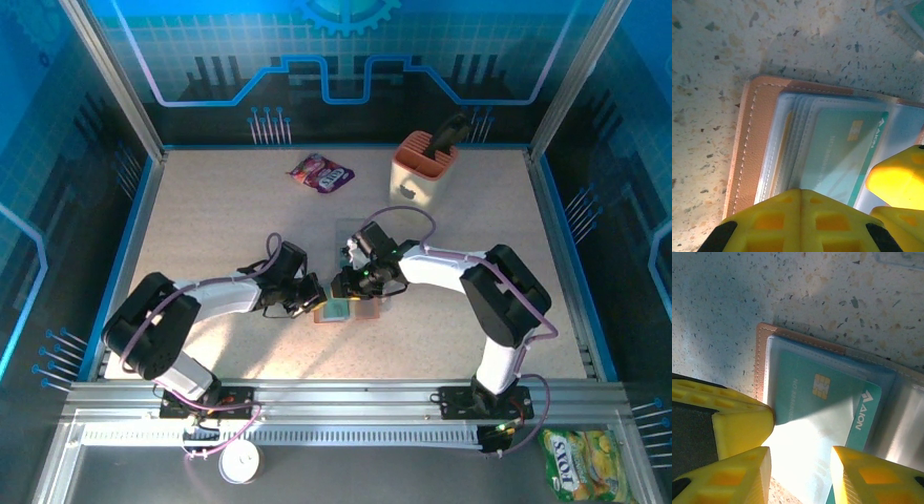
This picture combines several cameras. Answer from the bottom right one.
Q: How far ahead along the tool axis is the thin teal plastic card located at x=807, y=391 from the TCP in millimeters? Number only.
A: 22
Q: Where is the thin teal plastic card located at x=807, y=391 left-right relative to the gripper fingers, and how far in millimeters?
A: right: 4
